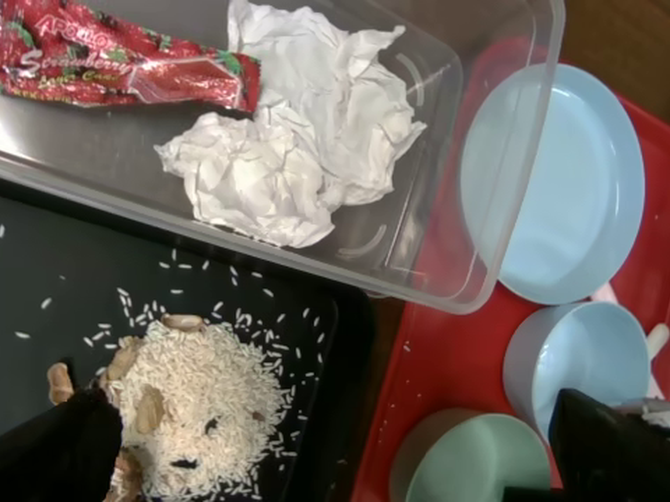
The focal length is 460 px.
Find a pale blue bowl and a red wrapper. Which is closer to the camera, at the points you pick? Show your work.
Pale blue bowl: pixel (586, 363), depth ≈ 38.4 cm
Red wrapper: pixel (119, 63), depth ≈ 24.2 cm
Comparison: 24.2 < 38.4
Closer to the camera: red wrapper
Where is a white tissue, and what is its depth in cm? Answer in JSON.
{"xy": [286, 133], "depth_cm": 27.8}
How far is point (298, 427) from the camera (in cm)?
30.3
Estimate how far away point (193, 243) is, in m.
0.270
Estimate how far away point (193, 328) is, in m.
0.276
